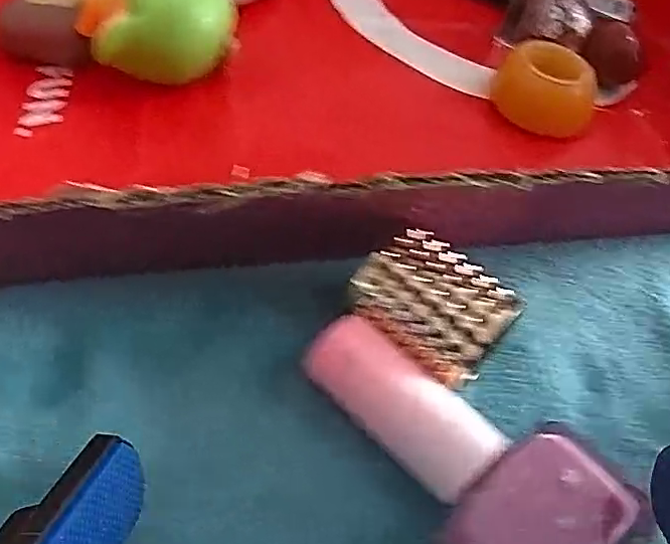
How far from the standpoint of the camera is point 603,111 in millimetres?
206

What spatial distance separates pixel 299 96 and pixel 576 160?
91 millimetres

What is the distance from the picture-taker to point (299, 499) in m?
0.119

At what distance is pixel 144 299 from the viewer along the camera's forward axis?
0.144 metres

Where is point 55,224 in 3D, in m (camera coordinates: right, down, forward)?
(-0.055, -0.009, 0.113)

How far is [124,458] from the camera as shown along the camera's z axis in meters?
0.106

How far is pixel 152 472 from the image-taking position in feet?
0.391

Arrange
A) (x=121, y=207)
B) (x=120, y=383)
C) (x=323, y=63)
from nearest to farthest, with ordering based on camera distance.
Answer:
(x=121, y=207) < (x=120, y=383) < (x=323, y=63)

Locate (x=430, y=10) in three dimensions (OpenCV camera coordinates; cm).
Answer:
(3.7, -10.7, 23.6)

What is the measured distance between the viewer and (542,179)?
0.396ft

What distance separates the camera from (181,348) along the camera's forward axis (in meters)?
0.137

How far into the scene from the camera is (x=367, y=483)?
0.122 metres

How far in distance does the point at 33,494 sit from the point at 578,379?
0.417 feet

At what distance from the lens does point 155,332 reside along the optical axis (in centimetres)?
13.9

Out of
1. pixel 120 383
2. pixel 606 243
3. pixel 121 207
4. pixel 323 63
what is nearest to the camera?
pixel 121 207

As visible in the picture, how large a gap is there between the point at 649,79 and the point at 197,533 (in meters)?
0.232

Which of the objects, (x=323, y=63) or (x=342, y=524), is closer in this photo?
(x=342, y=524)

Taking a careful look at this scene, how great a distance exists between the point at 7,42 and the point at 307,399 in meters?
0.164

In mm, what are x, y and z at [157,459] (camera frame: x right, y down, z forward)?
(-37, 38, 121)

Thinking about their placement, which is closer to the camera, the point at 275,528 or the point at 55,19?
the point at 275,528

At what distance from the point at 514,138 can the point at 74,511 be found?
0.164 metres
